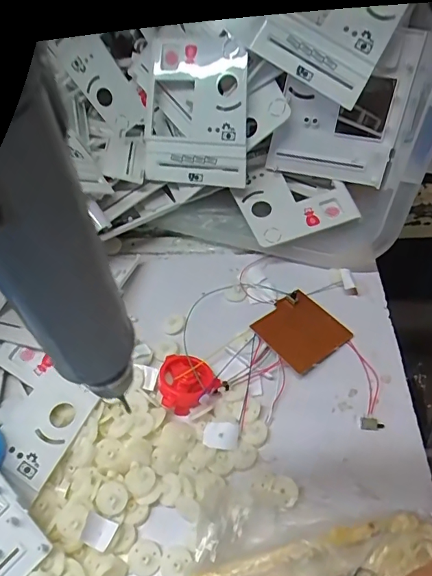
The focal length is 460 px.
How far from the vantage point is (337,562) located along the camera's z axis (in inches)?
11.93

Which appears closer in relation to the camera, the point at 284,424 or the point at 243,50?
the point at 284,424

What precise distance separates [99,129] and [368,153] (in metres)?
0.317

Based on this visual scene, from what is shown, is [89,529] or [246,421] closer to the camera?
[89,529]

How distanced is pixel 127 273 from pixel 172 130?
0.168 meters

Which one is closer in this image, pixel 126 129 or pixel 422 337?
pixel 126 129

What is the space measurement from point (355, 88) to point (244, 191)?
14.7cm

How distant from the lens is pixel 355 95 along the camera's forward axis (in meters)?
0.424

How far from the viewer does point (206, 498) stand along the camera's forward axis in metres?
0.342

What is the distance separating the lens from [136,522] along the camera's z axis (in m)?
0.349

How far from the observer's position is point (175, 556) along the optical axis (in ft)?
1.089

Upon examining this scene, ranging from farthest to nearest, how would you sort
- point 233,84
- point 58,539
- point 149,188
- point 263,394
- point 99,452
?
point 149,188 → point 233,84 → point 263,394 → point 99,452 → point 58,539

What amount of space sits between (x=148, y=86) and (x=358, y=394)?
0.379 meters

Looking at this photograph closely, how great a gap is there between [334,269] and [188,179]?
18.2 centimetres

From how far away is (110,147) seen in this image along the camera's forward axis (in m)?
0.568

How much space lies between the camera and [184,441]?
0.374 m

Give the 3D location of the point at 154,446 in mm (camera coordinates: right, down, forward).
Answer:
(-51, 131, 380)

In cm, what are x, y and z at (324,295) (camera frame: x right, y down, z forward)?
(11.0, 0.8, 46.6)

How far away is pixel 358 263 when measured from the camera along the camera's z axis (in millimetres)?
485

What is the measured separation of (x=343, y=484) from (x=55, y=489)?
0.730 feet

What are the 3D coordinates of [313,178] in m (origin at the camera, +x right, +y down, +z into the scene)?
(0.107, -0.120, 0.506)

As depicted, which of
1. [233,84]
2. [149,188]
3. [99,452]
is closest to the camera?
[99,452]

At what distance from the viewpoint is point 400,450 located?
37.0cm
